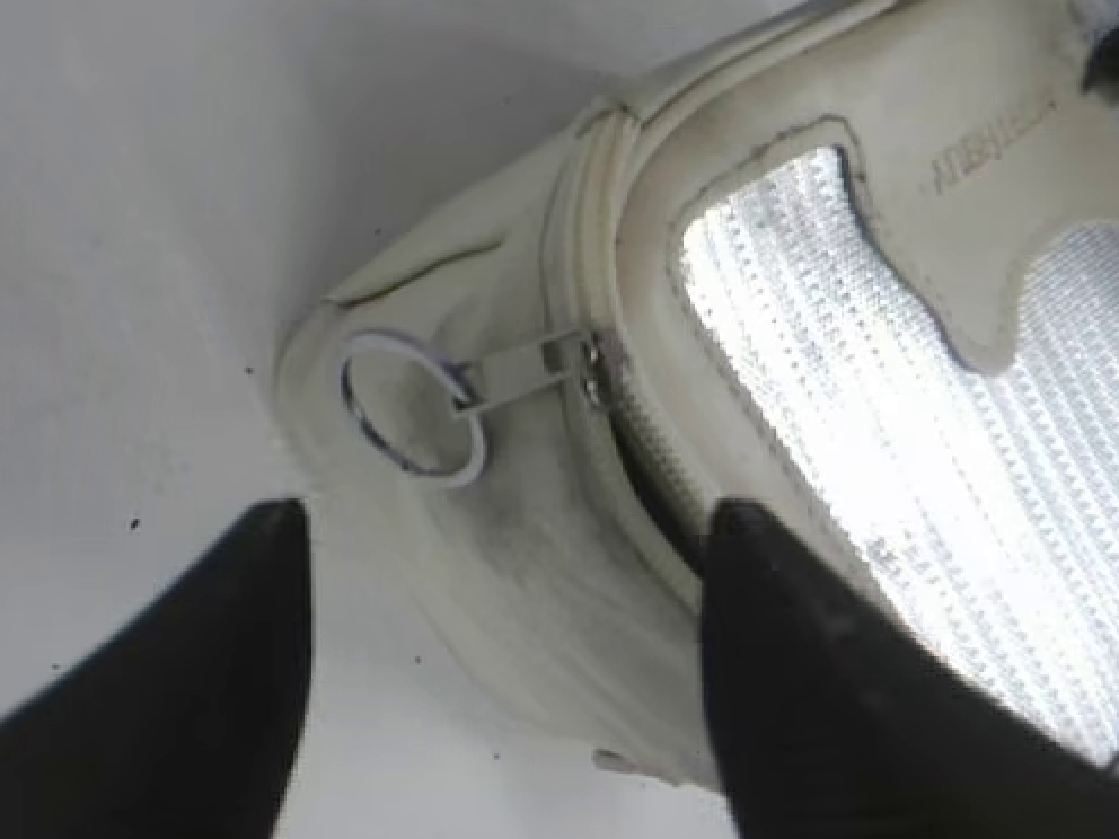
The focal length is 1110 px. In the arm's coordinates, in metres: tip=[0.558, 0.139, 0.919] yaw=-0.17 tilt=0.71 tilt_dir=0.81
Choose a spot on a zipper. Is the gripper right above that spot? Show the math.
Zipper: pixel (630, 425)
Going straight down, the gripper lands at: (207, 552)
Offset right in the picture ≈ 0.027 m
Offset up in the picture ≈ 0.022 m
Picture right, in the arm's axes = (cos(yaw), sin(yaw)) = (cos(-0.17), sin(-0.17)) = (0.986, -0.169)
Picture up, in the arm's axes = (-sin(yaw), cos(yaw)) = (0.169, 0.986)
Move = offset right * picture right + offset up * picture up = 0.027 * (0.986, -0.169) + 0.022 * (0.169, 0.986) = (0.030, 0.017) m
New position = tip + move = (0.558, 0.139) + (0.030, 0.017) = (0.588, 0.156) m
Distance to move = sqrt(0.030^2 + 0.017^2) = 0.034 m
Lined up (within 0.02 m)? 0.034 >= 0.02, so no
